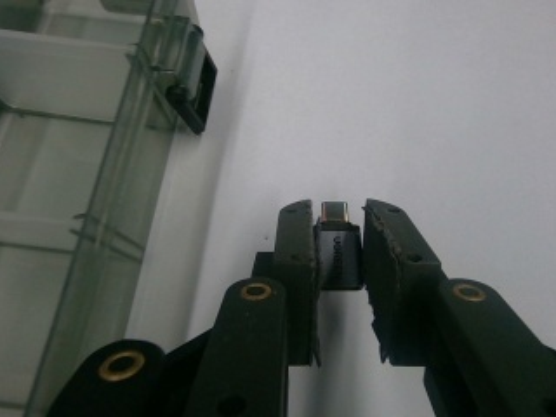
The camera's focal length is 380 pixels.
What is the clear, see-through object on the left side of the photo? A clear container with compartments
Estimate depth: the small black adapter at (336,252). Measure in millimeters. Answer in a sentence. In camera coordinates, the small black adapter at (336,252) has a depth of 93 mm.
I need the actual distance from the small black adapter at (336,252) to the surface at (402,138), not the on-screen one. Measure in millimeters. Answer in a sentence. Between the small black adapter at (336,252) and the surface at (402,138), the distance is 71 mm.
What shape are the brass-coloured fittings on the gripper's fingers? Round rings
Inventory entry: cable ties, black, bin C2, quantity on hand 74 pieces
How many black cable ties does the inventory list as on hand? The inventory lists 74 pieces on hand.
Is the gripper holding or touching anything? Yes, a small dark adapter with a metal connector is between its jaws.
